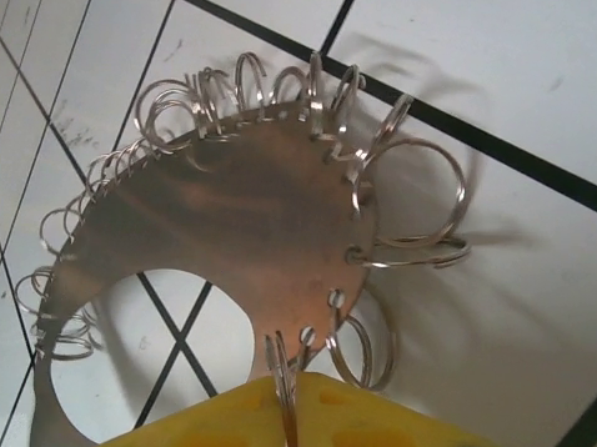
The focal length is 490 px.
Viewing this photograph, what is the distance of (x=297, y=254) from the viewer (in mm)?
125

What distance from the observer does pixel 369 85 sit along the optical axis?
12.4 cm

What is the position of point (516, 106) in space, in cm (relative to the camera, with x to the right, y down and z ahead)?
(4.3, -2.3, 9.7)

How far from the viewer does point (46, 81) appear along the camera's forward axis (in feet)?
1.006

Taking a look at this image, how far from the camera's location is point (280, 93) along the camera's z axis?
14.7 cm

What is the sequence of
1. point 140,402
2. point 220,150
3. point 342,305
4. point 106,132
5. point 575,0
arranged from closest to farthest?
1. point 575,0
2. point 342,305
3. point 220,150
4. point 140,402
5. point 106,132

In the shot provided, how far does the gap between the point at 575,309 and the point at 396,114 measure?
0.183 ft

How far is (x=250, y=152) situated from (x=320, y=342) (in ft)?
0.189

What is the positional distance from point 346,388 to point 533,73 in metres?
0.069

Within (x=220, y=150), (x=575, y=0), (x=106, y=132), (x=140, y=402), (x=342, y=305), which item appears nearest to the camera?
(x=575, y=0)

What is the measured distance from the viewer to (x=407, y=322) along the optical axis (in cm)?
10.7

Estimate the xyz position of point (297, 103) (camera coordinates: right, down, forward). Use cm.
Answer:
(0.0, -3.4, 13.8)

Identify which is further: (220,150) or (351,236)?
(220,150)

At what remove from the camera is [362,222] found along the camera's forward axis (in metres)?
0.115

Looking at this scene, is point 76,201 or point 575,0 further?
point 76,201

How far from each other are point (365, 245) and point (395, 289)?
0.039 ft

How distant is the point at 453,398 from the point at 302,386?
3.4 cm

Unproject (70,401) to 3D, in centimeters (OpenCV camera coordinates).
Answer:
(-10.1, 7.9, 21.5)

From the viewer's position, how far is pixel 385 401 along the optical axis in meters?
0.078

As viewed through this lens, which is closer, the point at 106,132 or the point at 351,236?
the point at 351,236

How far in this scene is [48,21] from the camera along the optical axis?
323 millimetres

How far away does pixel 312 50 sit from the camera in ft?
0.458

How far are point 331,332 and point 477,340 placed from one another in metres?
0.034
